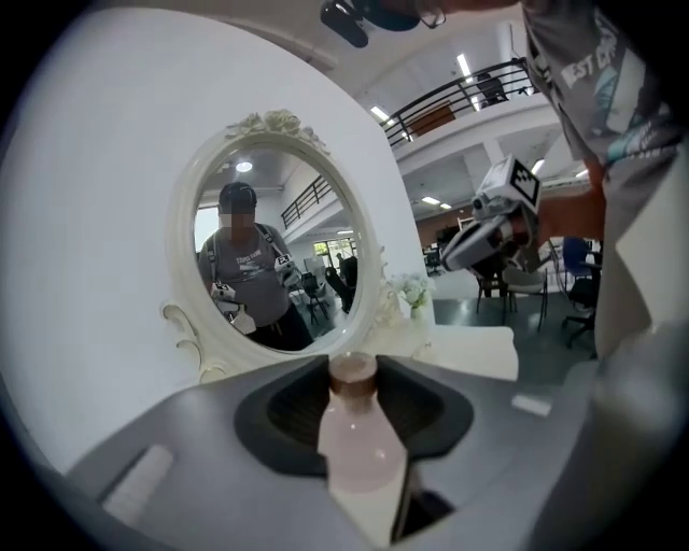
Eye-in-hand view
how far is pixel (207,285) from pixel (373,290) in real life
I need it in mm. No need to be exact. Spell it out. Four hundred fifty-two millimetres
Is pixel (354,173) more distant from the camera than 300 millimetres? Yes
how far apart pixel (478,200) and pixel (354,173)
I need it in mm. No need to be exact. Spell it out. Four hundred seventy-nine millimetres
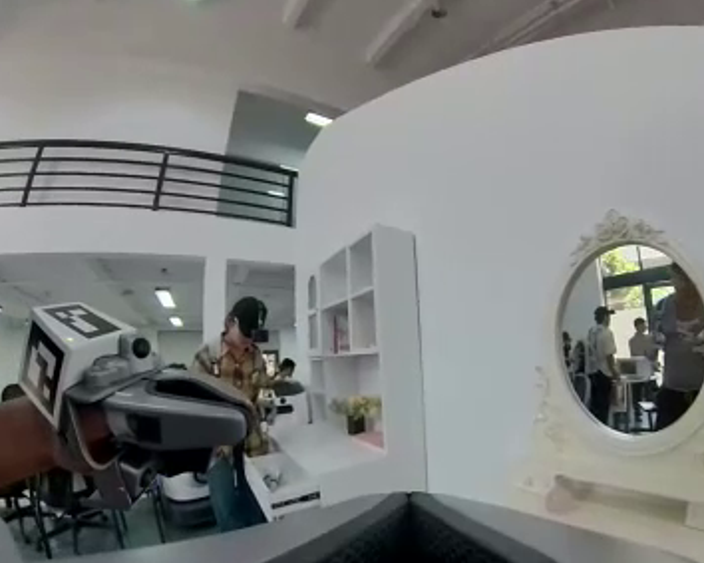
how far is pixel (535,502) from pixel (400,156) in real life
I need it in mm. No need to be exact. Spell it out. One thousand nine hundred forty-eight millimetres
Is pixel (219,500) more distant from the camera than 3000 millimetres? No
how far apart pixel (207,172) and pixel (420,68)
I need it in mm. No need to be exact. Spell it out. Four thousand sixty-two millimetres
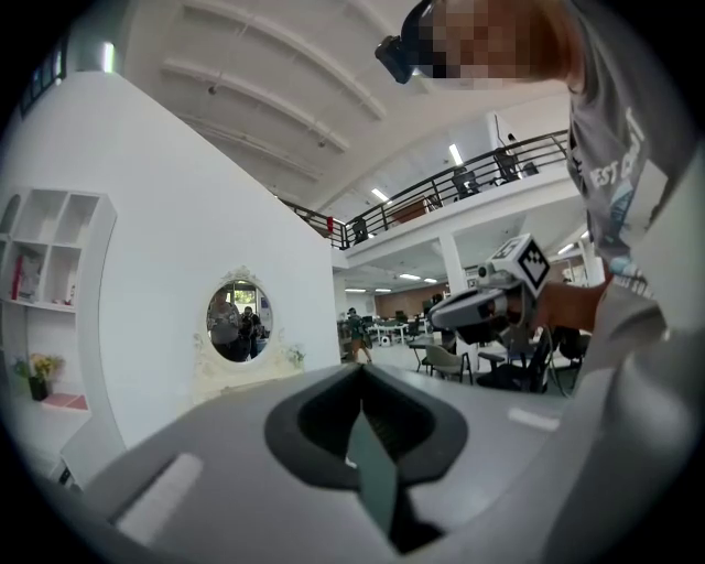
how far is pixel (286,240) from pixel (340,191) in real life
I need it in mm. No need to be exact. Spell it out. Four thousand eighty millimetres
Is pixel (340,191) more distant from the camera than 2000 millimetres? Yes
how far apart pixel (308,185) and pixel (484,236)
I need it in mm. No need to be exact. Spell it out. Five thousand four hundred fifty-six millimetres
